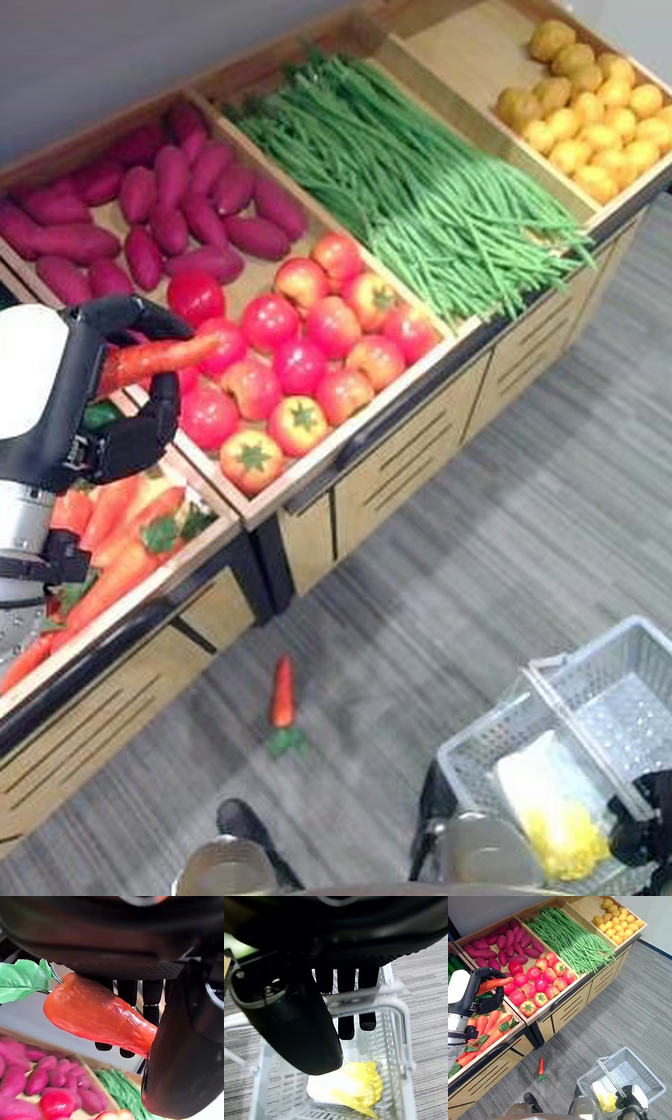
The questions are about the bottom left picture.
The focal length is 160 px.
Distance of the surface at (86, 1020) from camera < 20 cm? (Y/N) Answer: Y
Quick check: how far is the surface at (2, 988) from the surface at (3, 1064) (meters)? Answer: around 0.33 m
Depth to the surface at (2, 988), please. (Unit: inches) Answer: around 4 in
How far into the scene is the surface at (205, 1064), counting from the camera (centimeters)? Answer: around 5 cm
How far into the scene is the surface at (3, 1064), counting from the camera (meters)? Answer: around 0.37 m
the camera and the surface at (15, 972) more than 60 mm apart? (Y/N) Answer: Y
